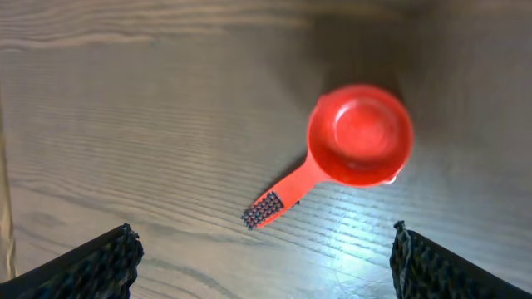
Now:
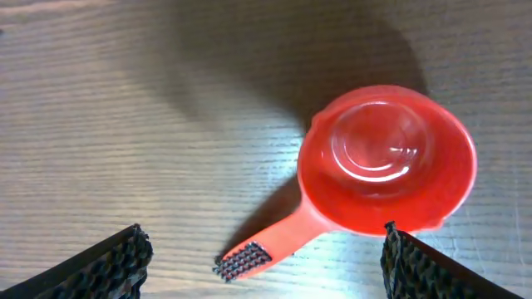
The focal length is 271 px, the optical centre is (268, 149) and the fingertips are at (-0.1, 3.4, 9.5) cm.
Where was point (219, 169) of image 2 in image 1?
[263, 135]
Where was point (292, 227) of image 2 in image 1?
[299, 176]
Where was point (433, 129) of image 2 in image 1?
[399, 127]
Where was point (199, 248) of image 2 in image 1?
[234, 201]
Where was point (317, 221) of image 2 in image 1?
[316, 172]
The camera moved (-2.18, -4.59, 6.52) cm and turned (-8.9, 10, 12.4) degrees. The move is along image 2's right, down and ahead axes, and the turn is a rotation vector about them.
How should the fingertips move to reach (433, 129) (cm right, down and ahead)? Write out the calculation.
Same point in image 1: (399, 127)
Lens distortion: small
Corrected for the turn = (399, 127) rotated by (8.9, -10, -12.4) degrees = (336, 65)
Parallax in x = 336 − 433 = -97 px
Pixels from centre = 336 − 268 = 68 px
Depth = (focal length × move right − pixels from centre × move ahead) ÷ parallax = (271 × (-2.18) − 68 × 6.52) ÷ (-97) = (-590.78 − 443.36) ÷ (-97) = -1034.14 ÷ (-97) = 10.7 cm
Right of the camera = (x − centre x) × depth ÷ focal length = (433 − 268) × 10.7 ÷ 271 = 6.5 cm
Down from the camera = (y − centre y) × depth ÷ focal length = (129 − 149) × 10.7 ÷ 271 = -0.8 cm
From the fingertips = (right, down, depth) − fingertips = (6.5, -0.8, 10.7) − (-0.1, 3.4, 9.5) = (6.6, -4.2, 1.2) cm
Would the fingertips close on that exact spot? no
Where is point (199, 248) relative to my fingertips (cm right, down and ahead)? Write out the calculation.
Same point in image 1: (234, 201)
Lens distortion: small
Corrected for the turn = (234, 201) rotated by (8.9, -10, -12.4) degrees = (194, 171)
Parallax in y = 171 − 248 = -77 px
Pixels from centre = 171 − 149 = 22 px
Depth = (focal length × move down − pixels from centre × move ahead) ÷ parallax = (271 × (-4.59) − 22 × 6.52) ÷ (-77) = (-1243.89 − 143.44) ÷ (-77) = -1387.33 ÷ (-77) = 18.0 cm
Right of the camera = (x − centre x) × depth ÷ focal length = (199 − 268) × 18.0 ÷ 271 = -4.6 cm
Down from the camera = (y − centre y) × depth ÷ focal length = (248 − 149) × 18.0 ÷ 271 = 6.6 cm
From the fingertips = (right, down, depth) − fingertips = (-4.6, 6.6, 18.0) − (-0.1, 3.4, 9.5) = (-4.5, 3.2, 8.5) cm
Would the fingertips close on that exact spot? no
